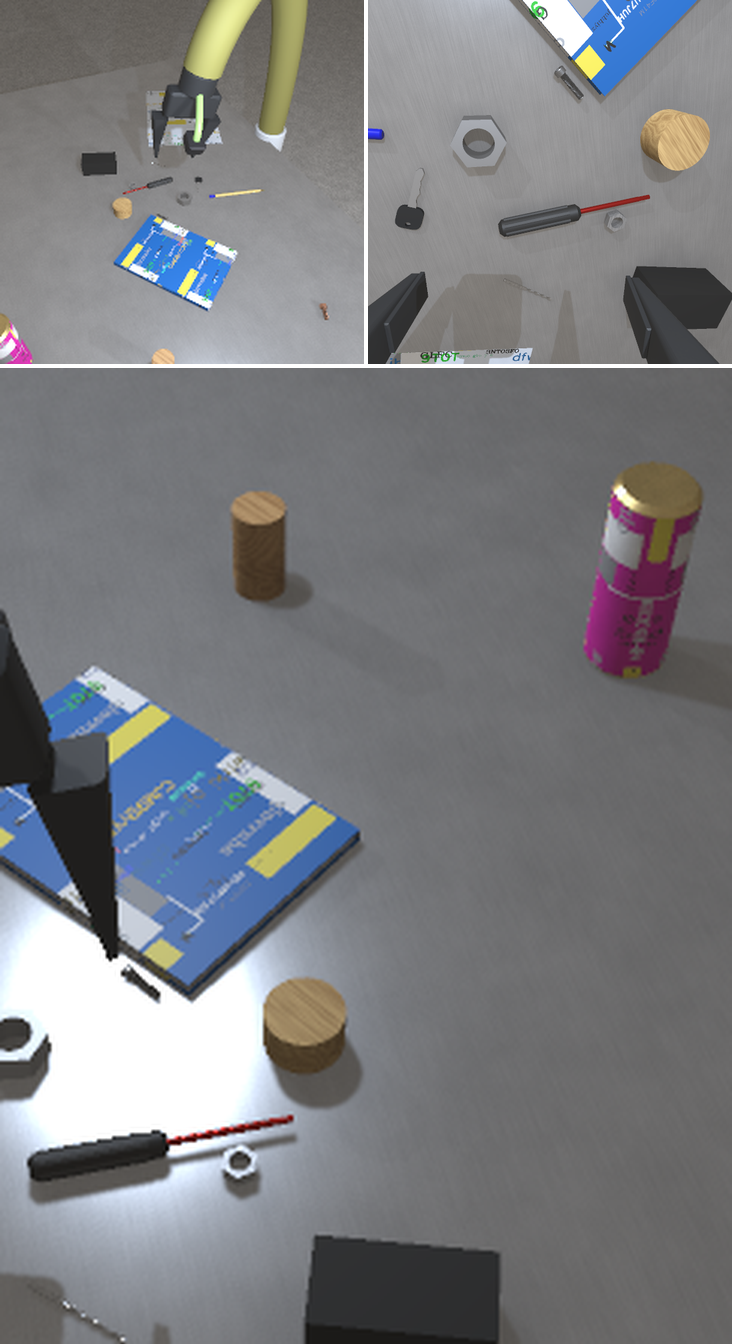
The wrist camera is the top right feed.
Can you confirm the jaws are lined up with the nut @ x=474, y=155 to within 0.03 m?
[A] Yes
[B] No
[B]
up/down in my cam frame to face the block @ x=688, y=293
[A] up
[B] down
[B]
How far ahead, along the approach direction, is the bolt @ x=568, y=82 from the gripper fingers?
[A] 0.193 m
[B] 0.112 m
[B]
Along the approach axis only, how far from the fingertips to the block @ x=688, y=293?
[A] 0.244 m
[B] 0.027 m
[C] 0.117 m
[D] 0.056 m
[C]
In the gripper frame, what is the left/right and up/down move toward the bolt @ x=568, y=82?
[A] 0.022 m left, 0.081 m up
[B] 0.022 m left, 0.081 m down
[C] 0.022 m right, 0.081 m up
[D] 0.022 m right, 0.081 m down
[C]
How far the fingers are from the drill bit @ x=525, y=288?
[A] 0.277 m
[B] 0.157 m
[B]
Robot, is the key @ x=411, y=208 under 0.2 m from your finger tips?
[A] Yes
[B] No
[A]
